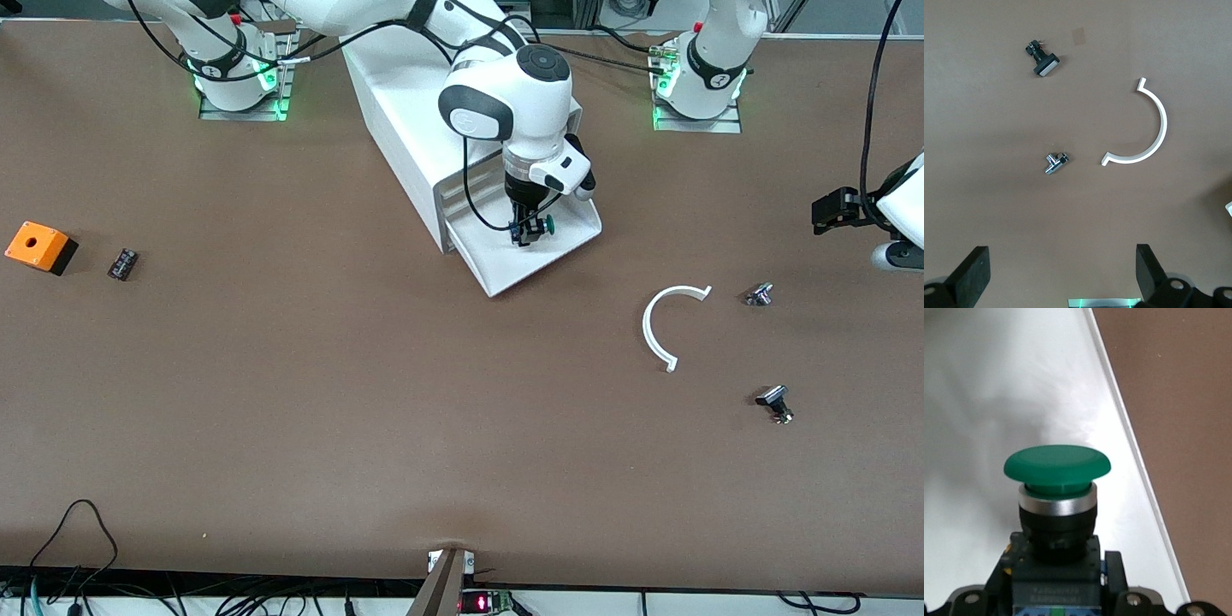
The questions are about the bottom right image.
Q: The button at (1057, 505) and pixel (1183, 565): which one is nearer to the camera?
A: That's the button at (1057, 505).
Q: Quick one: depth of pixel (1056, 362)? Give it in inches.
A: I'd say 9.6 in.
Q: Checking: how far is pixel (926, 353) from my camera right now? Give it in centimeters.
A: I'd estimate 23.0 cm.
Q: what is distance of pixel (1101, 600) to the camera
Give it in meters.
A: Around 0.128 m.
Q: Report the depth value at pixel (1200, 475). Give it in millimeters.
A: Its depth is about 302 mm.
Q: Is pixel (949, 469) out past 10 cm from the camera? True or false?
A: True
